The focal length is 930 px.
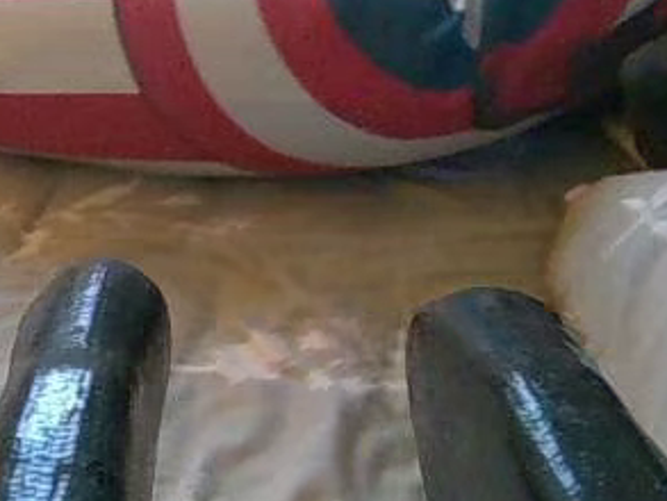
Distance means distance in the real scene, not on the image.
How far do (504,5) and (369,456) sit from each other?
33.0cm

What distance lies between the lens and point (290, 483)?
524 mm

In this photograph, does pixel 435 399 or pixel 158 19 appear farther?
pixel 158 19

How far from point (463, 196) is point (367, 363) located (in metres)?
0.190

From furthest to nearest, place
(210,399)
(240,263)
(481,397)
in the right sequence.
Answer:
(240,263) → (210,399) → (481,397)

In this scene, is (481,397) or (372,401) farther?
(372,401)

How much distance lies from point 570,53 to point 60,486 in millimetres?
666

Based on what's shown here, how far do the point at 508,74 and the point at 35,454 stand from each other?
2.121 ft

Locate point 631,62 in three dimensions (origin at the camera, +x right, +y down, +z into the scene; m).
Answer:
(0.201, -0.128, 0.654)

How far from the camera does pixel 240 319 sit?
0.637 metres

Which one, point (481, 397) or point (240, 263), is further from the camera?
point (240, 263)

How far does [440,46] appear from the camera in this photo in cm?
65.5

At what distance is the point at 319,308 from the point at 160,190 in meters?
0.184

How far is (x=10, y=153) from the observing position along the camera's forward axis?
76.9cm

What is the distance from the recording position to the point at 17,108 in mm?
682

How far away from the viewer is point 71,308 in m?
0.086

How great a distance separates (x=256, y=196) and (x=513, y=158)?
0.213 metres

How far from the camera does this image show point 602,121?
30.60 inches

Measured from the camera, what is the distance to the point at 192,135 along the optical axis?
68.0cm

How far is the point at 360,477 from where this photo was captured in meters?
0.536

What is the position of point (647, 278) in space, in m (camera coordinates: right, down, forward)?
(0.181, 0.017, 0.556)

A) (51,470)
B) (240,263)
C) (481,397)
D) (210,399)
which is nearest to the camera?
(51,470)

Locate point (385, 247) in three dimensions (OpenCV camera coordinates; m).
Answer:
(0.037, -0.002, 0.698)
